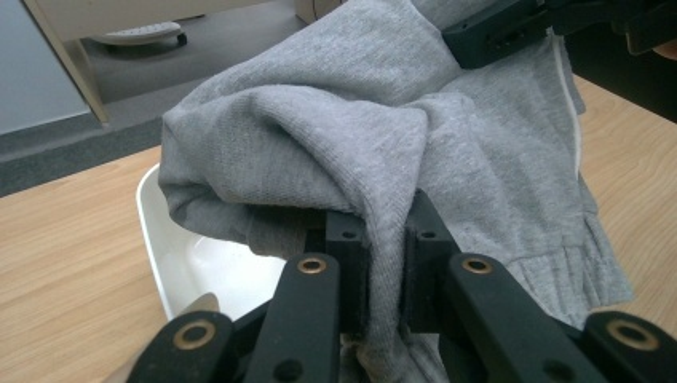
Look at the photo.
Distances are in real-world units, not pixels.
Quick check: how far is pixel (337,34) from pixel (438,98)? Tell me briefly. Estimated: 0.050 metres.
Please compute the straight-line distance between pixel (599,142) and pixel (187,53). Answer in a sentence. The distance is about 1.802 metres.
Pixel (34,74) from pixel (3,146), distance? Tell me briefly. Estimated: 0.299 metres.
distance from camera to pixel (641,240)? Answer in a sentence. I'd estimate 0.352 metres.
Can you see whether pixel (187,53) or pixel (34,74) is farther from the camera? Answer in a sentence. Pixel (187,53) is further away.
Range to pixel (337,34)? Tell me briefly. Around 0.143 metres.
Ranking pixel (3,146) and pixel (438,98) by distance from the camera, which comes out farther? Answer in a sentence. That would be pixel (3,146).
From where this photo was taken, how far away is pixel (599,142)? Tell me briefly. 0.453 metres from the camera.
